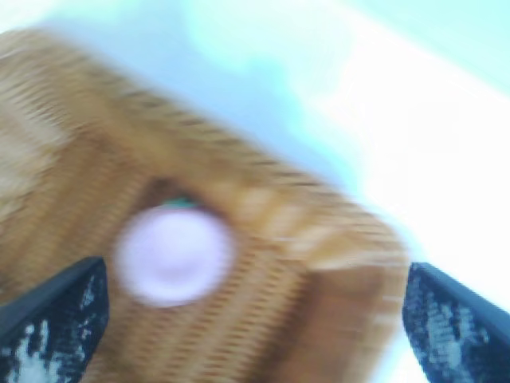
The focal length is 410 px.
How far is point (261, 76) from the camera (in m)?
0.283
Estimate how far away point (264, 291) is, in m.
0.259
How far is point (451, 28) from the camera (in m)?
0.290
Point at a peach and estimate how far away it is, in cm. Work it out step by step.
Position in the image: (174, 254)
Edges: (138, 298), (209, 212)
Apparent size = √((209 - 138)² + (298 - 212)²) = 112 px
Actual size ≈ 6.9 cm
Depth = focal length × actual size / apparent size = 410 × 6.9 / 112 = 25.3 cm
